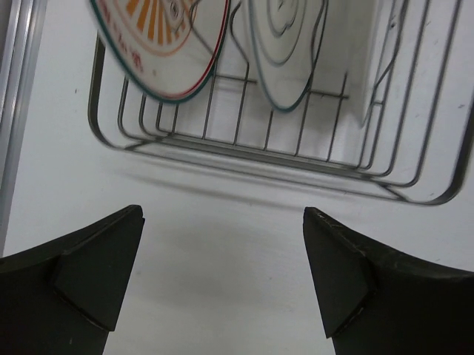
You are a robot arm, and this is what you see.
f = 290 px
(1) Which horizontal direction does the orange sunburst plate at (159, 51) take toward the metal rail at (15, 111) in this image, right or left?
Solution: Left.
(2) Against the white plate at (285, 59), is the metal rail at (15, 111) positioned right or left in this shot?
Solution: Left.
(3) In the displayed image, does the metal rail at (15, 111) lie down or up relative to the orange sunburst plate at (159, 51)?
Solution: Down.
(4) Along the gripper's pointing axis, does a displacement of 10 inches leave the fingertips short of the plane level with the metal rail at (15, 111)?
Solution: No.
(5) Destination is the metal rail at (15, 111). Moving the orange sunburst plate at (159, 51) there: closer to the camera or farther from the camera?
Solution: Farther.
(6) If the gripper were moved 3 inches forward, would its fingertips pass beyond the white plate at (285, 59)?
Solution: No.
